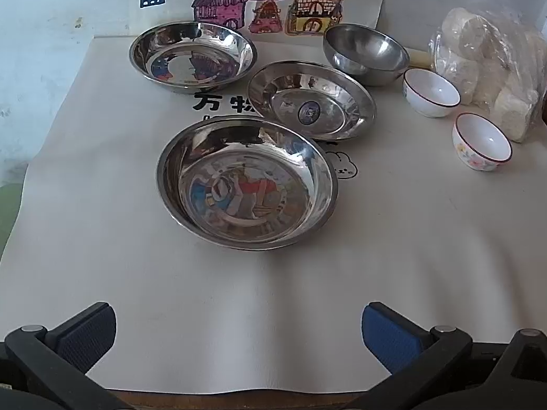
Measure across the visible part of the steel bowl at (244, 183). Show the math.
Physical size ≈ 16.5 cm
Edge pixels: (159, 158), (333, 208)
Apparent size = √((333 − 159)² + (208 − 158)²) = 181 px
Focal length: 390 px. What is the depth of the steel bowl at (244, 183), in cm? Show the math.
Distance = focal length × physical size ÷ apparent size = 390 × 16.5 ÷ 181 = 35.6 cm
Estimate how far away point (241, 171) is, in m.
0.382
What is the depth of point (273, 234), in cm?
34.2
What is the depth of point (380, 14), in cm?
52.7
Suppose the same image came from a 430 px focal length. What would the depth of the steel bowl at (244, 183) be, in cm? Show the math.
Distance = focal length × physical size ÷ apparent size = 430 × 16.5 ÷ 181 = 39.2 cm
